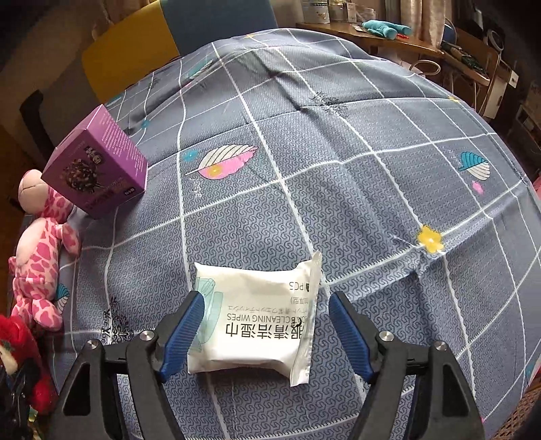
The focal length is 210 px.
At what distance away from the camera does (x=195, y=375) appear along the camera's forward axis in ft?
0.424

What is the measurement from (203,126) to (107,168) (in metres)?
0.150

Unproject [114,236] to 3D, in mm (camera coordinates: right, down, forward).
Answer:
(-187, 0, 208)

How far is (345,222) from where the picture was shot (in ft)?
0.529

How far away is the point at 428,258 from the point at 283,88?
292 mm

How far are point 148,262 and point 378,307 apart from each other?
20.6 centimetres

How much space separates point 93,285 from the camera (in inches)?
6.82

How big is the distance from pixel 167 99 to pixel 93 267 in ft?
1.234

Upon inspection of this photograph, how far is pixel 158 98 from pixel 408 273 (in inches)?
21.65

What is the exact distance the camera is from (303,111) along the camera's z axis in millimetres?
233

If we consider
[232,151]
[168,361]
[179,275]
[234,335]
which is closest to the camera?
[168,361]

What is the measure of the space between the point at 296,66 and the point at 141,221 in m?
0.336

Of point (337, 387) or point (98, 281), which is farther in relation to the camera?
point (98, 281)

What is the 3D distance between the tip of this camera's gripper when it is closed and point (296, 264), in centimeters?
3.8

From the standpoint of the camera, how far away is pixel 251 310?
0.406ft

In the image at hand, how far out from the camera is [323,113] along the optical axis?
0.219m

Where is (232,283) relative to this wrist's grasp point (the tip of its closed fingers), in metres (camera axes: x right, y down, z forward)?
(-0.023, -0.006, 0.001)

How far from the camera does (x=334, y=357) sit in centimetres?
11.9

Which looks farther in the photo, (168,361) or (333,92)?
(333,92)

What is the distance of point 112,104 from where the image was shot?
420 millimetres

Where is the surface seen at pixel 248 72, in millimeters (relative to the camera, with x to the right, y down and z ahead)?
(-31, -287, 282)

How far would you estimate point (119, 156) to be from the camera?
0.180m

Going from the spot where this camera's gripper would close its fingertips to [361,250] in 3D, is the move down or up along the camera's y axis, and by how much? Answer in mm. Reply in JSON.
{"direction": "up", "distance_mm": 25}

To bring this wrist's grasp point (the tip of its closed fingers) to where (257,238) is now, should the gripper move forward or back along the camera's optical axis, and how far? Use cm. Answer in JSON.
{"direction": "forward", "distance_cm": 4.2}

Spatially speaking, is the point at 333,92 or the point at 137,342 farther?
the point at 333,92

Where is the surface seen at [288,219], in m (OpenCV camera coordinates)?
(0.019, -0.015, 0.175)

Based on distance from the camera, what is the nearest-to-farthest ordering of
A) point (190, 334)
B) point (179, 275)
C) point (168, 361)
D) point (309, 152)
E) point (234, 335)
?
point (168, 361), point (190, 334), point (234, 335), point (179, 275), point (309, 152)
